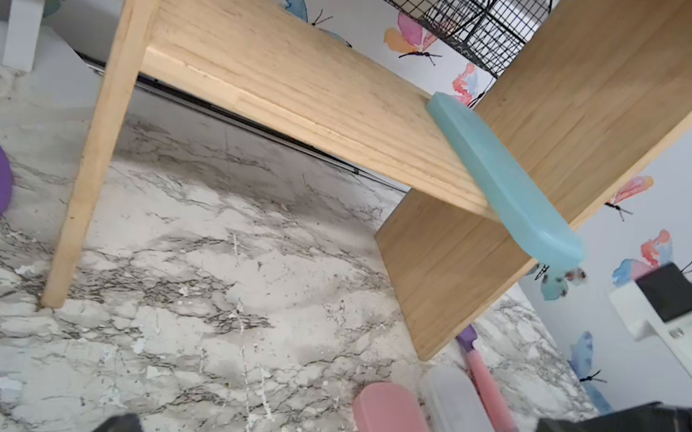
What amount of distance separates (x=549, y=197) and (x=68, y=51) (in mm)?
570

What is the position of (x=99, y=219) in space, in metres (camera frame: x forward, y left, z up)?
(0.379, 0.227, -0.003)

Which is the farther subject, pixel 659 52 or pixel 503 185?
pixel 659 52

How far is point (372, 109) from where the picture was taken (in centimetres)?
33.3

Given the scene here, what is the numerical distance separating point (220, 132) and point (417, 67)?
34.3 cm

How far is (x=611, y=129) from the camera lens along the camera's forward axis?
1.266 feet

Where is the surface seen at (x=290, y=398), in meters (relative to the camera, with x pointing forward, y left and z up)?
(0.367, 0.048, -0.148)

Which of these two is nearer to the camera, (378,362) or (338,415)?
(338,415)

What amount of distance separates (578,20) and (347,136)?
0.33 meters

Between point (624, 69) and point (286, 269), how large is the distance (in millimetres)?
382

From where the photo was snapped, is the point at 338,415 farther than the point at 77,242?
Yes

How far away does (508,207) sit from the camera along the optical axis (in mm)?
312

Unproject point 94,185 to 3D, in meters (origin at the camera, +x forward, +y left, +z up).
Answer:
(0.249, 0.153, 0.017)

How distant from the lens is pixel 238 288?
1.369ft

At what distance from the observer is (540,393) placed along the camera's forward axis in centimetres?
58.8

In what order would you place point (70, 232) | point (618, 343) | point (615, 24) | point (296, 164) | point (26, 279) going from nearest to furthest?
point (70, 232) < point (26, 279) < point (615, 24) < point (296, 164) < point (618, 343)

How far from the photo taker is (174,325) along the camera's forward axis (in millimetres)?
352

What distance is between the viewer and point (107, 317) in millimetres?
324

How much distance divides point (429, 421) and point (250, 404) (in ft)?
0.63

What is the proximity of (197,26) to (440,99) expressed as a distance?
0.27 meters

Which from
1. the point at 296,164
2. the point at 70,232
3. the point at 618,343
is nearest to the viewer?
the point at 70,232

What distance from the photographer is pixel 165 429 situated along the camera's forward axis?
0.969ft

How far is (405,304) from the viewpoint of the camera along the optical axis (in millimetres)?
538
